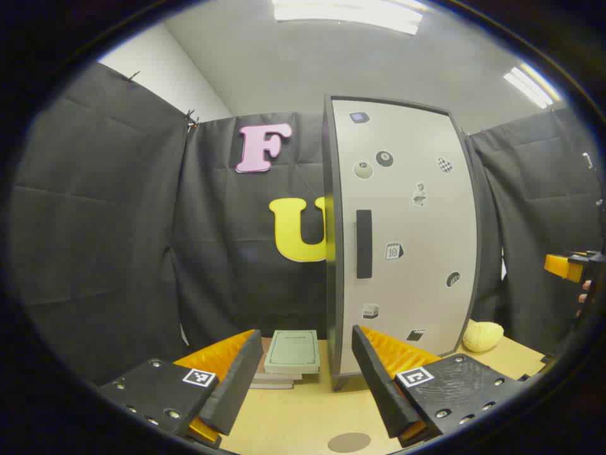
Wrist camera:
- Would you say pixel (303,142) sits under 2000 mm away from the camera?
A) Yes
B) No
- A
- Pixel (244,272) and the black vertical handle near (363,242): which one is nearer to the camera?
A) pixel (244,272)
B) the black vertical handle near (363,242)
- B
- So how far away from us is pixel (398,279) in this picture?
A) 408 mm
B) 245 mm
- A
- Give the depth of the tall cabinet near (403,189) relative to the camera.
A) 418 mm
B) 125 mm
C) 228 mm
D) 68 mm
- A
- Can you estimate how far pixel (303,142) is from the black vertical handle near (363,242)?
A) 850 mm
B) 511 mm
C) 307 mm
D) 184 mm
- A
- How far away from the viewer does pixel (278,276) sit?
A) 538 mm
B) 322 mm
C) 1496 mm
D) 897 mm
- D
